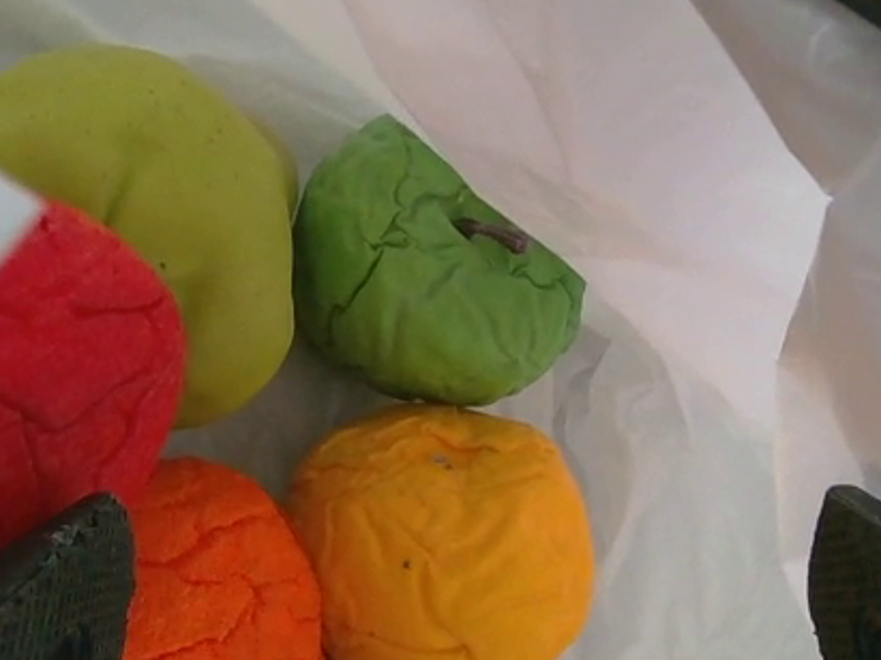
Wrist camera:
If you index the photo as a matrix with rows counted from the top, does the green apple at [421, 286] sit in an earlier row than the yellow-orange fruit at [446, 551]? yes
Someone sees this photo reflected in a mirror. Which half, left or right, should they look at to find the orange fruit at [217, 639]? right
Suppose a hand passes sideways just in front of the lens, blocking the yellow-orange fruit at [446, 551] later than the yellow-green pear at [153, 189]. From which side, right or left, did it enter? left
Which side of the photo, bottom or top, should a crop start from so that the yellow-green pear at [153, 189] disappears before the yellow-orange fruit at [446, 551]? top
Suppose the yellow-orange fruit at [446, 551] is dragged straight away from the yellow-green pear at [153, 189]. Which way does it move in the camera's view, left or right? right
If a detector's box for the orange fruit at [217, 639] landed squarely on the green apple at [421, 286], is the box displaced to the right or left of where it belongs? right
